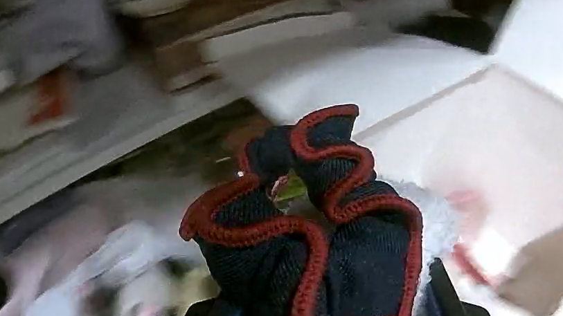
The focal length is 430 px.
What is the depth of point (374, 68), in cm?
26.3
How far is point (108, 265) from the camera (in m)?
0.297
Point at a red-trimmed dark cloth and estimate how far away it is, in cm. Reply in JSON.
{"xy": [338, 288], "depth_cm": 9.3}
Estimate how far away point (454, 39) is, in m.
0.486
